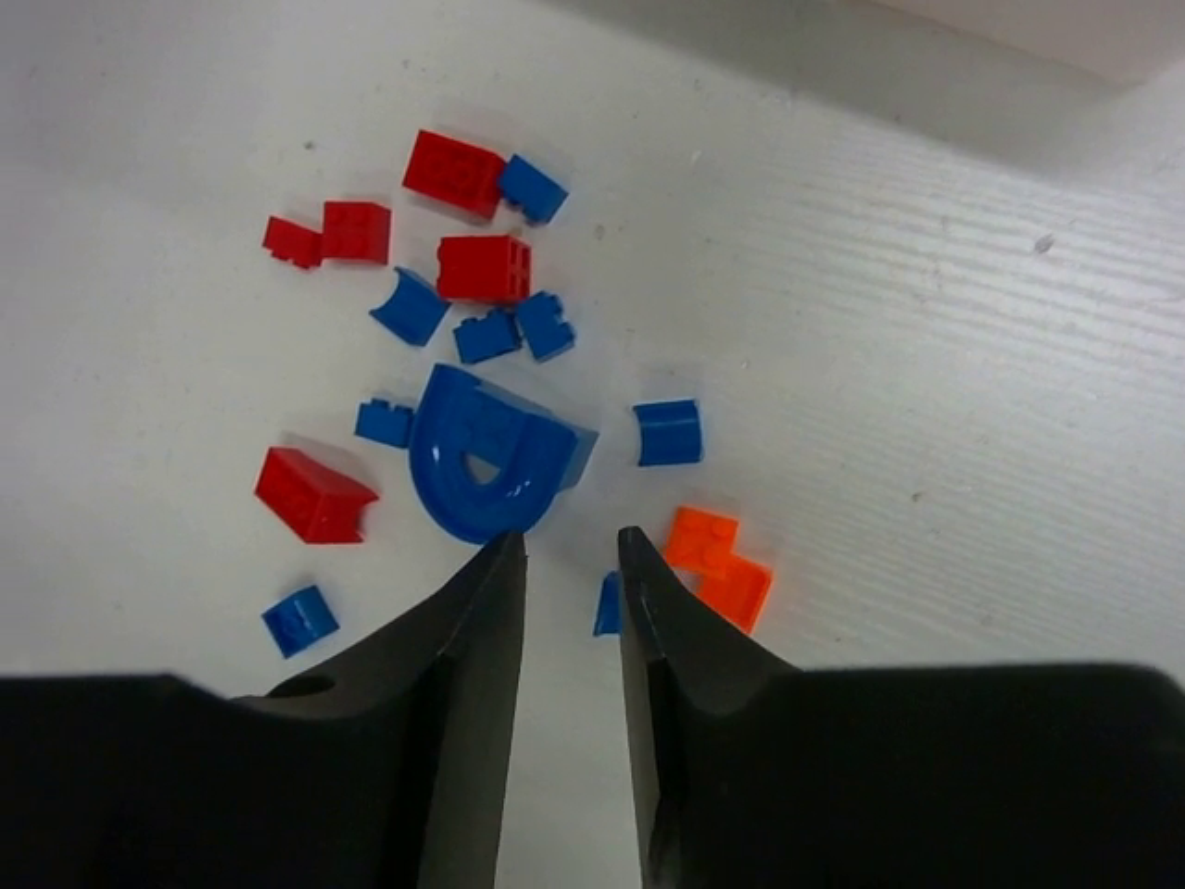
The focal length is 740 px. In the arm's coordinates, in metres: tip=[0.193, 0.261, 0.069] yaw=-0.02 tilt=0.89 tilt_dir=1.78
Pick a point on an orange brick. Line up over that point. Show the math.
Orange brick: pixel (700, 538)
Spot straight below the gripper: (626, 519)
Error right in the image ~ 0.020 m
Error up in the image ~ -0.005 m
Image right, in the arm's axes = (cos(yaw), sin(yaw)) = (cos(-0.02), sin(-0.02)) = (1.000, -0.020)
Image up, in the arm's axes = (-sin(yaw), cos(yaw)) = (0.020, 1.000)
Move = error right * image right + error up * image up = 0.020 * (1.000, -0.020) + (-0.005) * (0.020, 1.000) = (0.020, -0.005) m
Goal = tip + move = (0.193, 0.261) + (0.020, -0.005) = (0.213, 0.256) m
Distance to move = sqrt(0.020**2 + (-0.005)**2) = 0.021 m
Lined up before the move (within 0.02 m)? 0.021 >= 0.02, so no
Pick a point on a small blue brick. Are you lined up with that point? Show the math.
Small blue brick: pixel (299, 619)
Spot straight below the gripper: (626, 519)
Error right in the image ~ -0.099 m
Error up in the image ~ -0.032 m
Image right, in the arm's axes = (cos(yaw), sin(yaw)) = (cos(-0.02), sin(-0.02)) = (1.000, -0.020)
Image up, in the arm's axes = (-sin(yaw), cos(yaw)) = (0.020, 1.000)
Move = error right * image right + error up * image up = -0.099 * (1.000, -0.020) + (-0.032) * (0.020, 1.000) = (-0.100, -0.030) m
Goal = tip + move = (0.193, 0.261) + (-0.100, -0.030) = (0.093, 0.231) m
Distance to move = sqrt((-0.100)**2 + (-0.030)**2) = 0.104 m
Lined up (within 0.02 m)? 0.104 >= 0.02, so no
